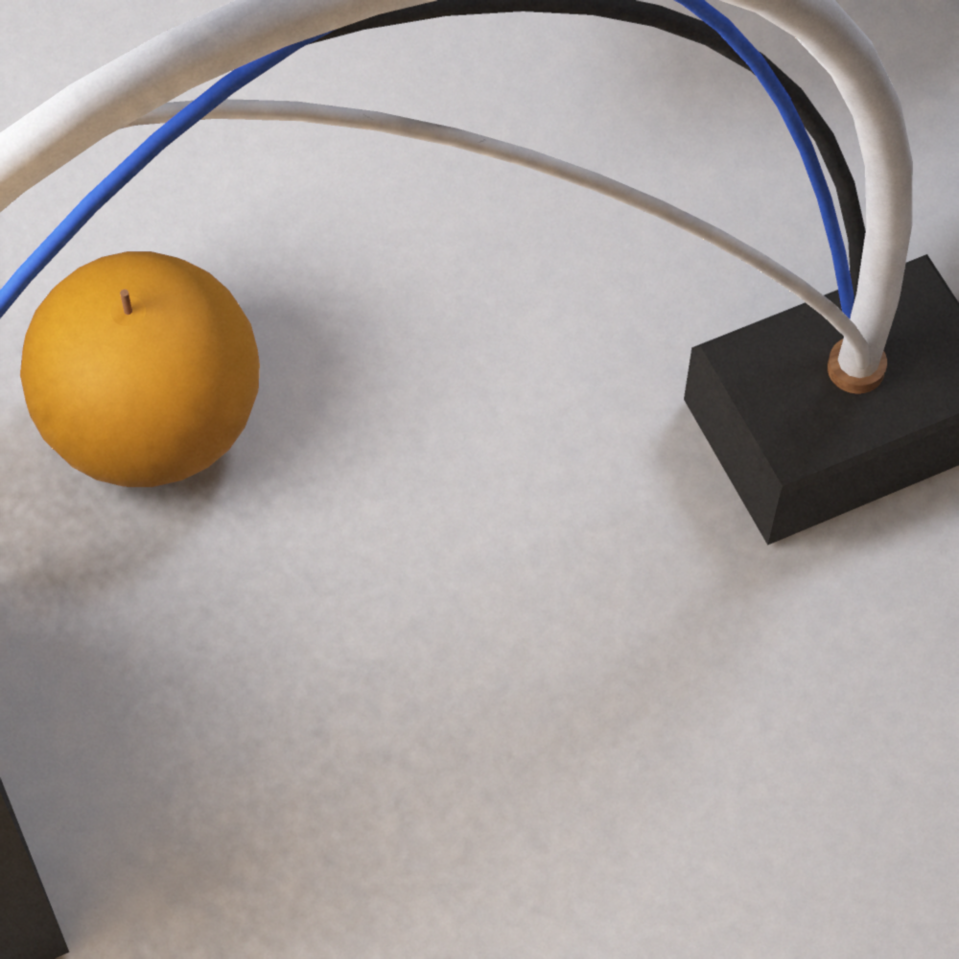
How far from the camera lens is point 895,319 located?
31.16 inches

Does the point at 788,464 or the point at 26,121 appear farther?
the point at 788,464

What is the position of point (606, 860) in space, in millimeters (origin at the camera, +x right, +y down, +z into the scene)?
(37, 112, 744)

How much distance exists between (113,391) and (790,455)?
0.20 m

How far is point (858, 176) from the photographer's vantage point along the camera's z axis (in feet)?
2.83

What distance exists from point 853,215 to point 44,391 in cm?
24.7

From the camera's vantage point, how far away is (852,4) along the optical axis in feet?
2.94

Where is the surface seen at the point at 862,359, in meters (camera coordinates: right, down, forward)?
(0.115, -0.036, 0.759)

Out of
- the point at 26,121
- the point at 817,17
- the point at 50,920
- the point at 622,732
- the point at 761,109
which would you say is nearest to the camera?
the point at 26,121

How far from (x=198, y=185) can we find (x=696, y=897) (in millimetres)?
298

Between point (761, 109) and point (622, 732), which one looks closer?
point (622, 732)

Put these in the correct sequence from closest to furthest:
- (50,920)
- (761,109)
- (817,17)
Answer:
(817,17) < (50,920) < (761,109)

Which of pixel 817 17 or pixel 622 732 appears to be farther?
pixel 622 732

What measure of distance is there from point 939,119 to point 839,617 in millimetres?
196

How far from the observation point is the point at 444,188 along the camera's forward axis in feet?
2.81

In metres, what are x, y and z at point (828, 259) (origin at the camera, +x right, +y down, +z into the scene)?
(0.117, -0.074, 0.845)

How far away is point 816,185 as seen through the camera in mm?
701

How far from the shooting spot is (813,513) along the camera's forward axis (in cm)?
78.6

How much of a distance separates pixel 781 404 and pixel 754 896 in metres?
0.15

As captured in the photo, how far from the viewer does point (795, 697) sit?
2.523ft

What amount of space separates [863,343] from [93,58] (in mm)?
303

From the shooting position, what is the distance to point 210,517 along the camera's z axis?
797mm

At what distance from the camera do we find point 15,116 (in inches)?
34.28
